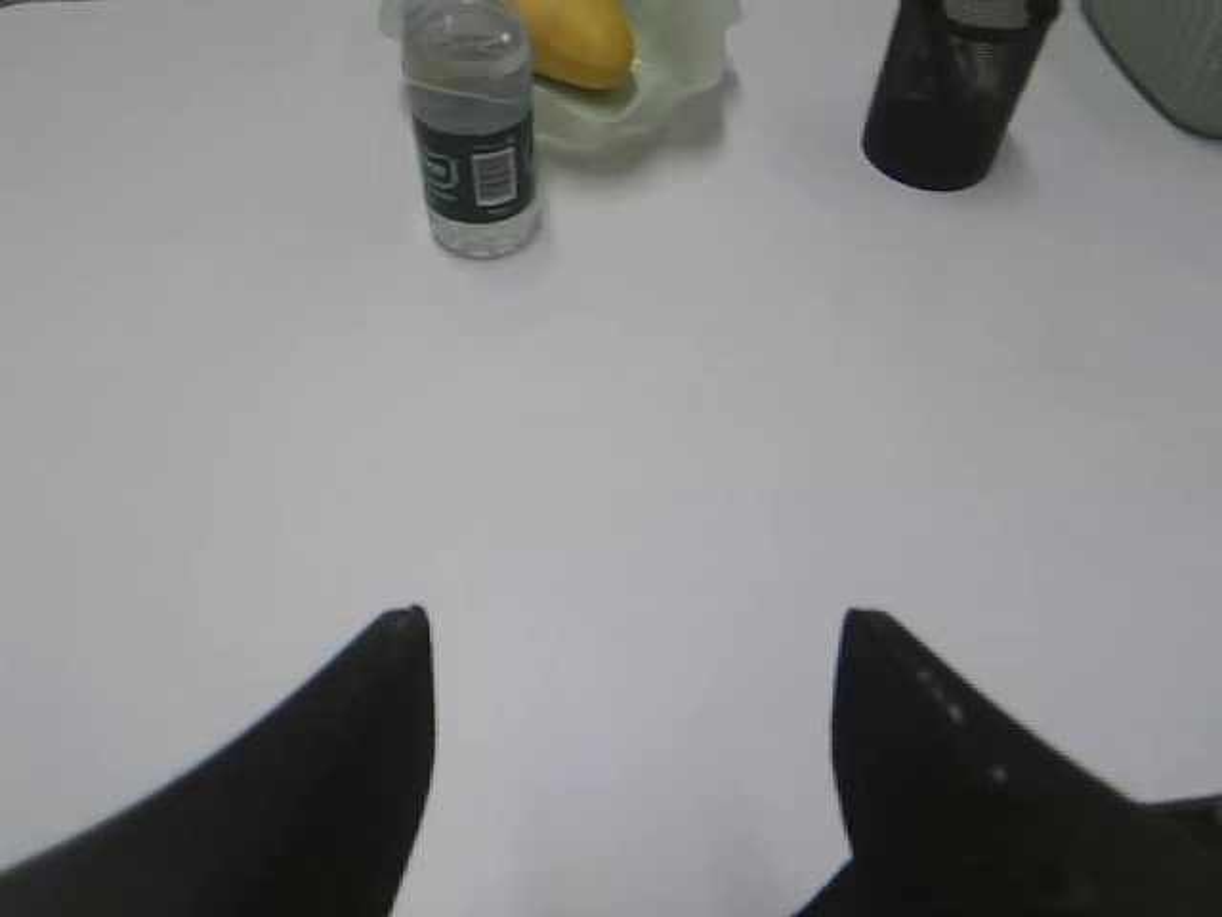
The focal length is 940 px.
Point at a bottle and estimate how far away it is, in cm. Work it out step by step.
Position in the image: (464, 46)
Opposite edges: (415, 130), (532, 125)
Span in pixels = √((532 − 415)² + (130 − 125)²) = 117 px
True span ≈ 5.2 cm
Depth = focal length × true span ÷ span in pixels = 940 × 5.2 ÷ 117 = 41.8 cm
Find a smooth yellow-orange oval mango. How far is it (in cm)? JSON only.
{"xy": [583, 42], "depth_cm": 54.9}
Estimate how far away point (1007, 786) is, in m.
0.078
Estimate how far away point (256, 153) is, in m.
0.533
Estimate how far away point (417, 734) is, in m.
0.111
